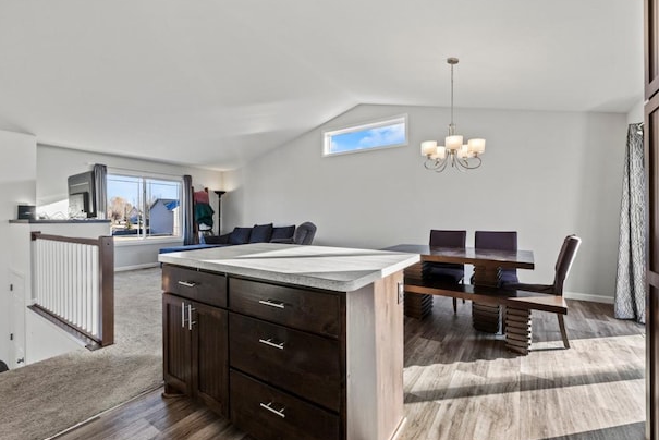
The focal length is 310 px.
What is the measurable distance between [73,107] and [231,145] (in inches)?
105

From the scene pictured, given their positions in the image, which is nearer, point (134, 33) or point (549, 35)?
point (549, 35)

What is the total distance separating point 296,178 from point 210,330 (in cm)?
529

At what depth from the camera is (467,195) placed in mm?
4631

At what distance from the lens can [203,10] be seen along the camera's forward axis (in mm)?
2798

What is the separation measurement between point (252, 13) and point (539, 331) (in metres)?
4.11

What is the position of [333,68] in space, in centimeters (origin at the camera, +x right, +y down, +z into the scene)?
(6, -199, 397)

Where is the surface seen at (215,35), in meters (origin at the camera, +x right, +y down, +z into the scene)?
(-1.19, -1.93, 3.17)

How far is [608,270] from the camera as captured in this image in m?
3.88

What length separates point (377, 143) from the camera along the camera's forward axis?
559 cm

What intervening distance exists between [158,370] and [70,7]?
9.96 ft

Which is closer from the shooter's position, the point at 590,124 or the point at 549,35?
the point at 549,35

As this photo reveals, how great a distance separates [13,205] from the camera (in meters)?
3.99

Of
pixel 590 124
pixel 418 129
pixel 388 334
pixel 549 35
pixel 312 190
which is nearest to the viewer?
pixel 388 334

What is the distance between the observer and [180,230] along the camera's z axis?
728 centimetres

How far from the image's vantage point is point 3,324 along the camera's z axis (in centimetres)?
392

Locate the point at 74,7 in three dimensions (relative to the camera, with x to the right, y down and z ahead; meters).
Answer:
(-2.14, -1.79, 2.54)

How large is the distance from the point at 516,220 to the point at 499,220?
0.70ft

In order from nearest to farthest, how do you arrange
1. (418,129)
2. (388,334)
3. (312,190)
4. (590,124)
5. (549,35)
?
(388,334)
(549,35)
(590,124)
(418,129)
(312,190)

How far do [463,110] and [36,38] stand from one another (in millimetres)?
5111

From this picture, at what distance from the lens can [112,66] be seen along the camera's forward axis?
3366 mm

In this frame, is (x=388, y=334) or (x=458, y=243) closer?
(x=388, y=334)

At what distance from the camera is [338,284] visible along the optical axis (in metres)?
1.10
